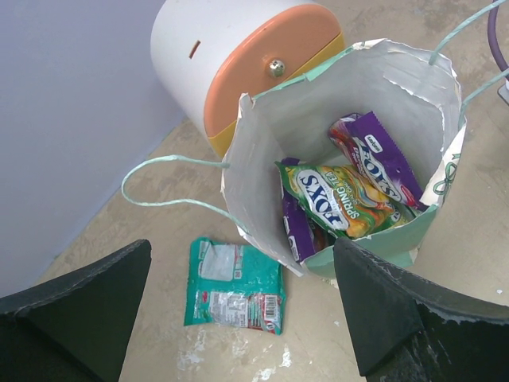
(1) How far must I push the gripper forward so the fingertips line up with the bag at (400, 81) in cm?
Solution: ~20cm
(2) Quick check: fingertips to the purple packet at (308, 238), along the approach axis, how far in cm?
Solution: ~12cm
(3) Should the hand be moved left or right to match up with the purple packet at (308, 238)?
Solution: right
(4) The teal packet at (235, 286): how far in front of the fingers, along the direction the hand points in cm?
Solution: ~12cm
(5) Tell me whether the teal packet at (235, 286) sits left of the fingers.
Solution: yes
(6) Could you work out how far sideways the hand needs to shift to line up with the bag at (400, 81) in cm?
Solution: right 15cm
